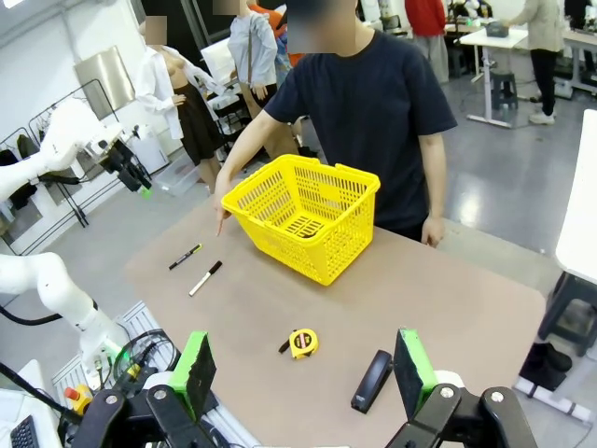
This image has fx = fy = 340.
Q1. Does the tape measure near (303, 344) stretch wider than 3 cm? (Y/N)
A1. Y

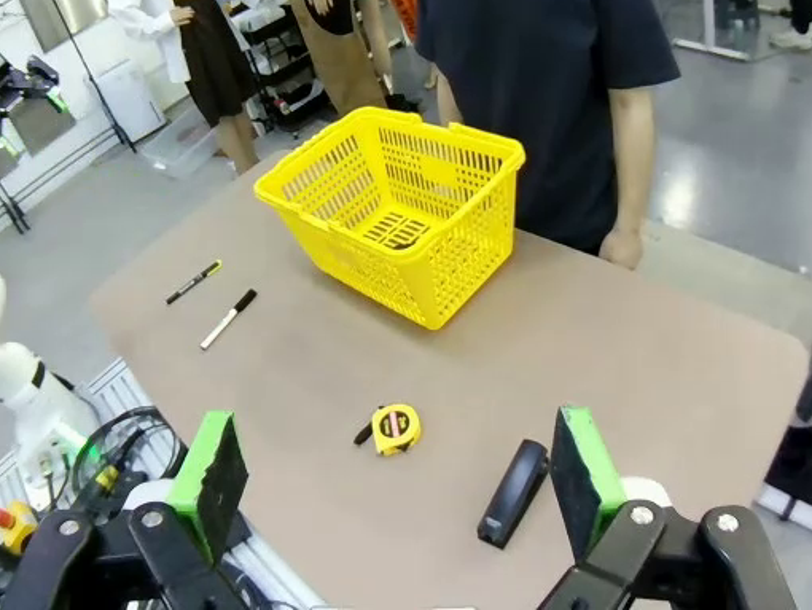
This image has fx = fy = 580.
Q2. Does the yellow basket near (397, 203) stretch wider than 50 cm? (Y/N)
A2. N

